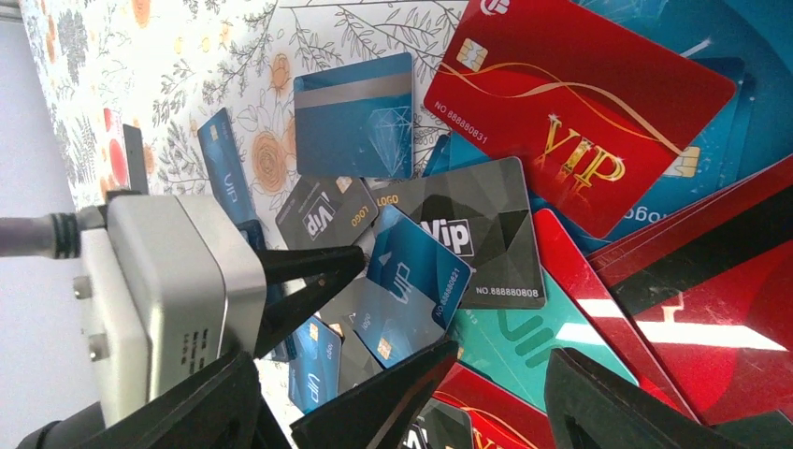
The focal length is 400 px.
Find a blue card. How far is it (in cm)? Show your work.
Position in the image: (353, 98)
Endpoints: (352, 65), (354, 176)
Apparent span = sqrt((354 - 352)^2 + (176 - 65)^2) = 111 px
True span: about 5.3 cm
Distance from the camera = focal length * true span / apparent span = 400 * 5.3 / 111 = 19.1 cm
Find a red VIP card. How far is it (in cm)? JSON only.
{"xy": [557, 89], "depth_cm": 12.8}
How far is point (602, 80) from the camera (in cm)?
11.9
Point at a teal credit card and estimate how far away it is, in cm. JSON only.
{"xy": [508, 339], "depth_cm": 15.8}
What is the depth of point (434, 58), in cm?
16.2
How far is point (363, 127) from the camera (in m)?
0.19
